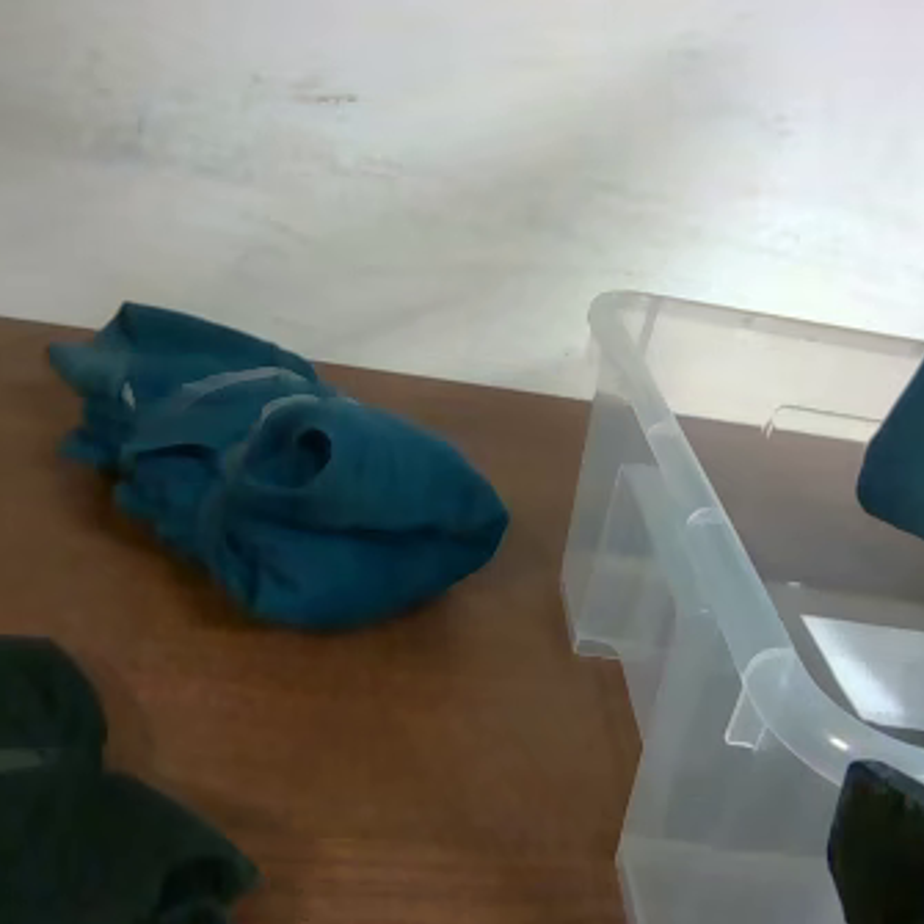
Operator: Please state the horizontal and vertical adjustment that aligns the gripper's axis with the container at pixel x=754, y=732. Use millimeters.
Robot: It's 74 millimeters to the right and 56 millimeters down in the gripper's frame.
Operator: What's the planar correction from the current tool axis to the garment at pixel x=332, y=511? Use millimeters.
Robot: To center the garment at pixel x=332, y=511 on the tool axis, the gripper moves 30 millimeters to the left and 91 millimeters down.
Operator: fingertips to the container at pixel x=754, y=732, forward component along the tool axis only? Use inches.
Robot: 3.1 inches from the fingertips.
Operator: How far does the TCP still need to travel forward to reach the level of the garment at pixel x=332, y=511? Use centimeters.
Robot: 25.0 centimeters ahead.
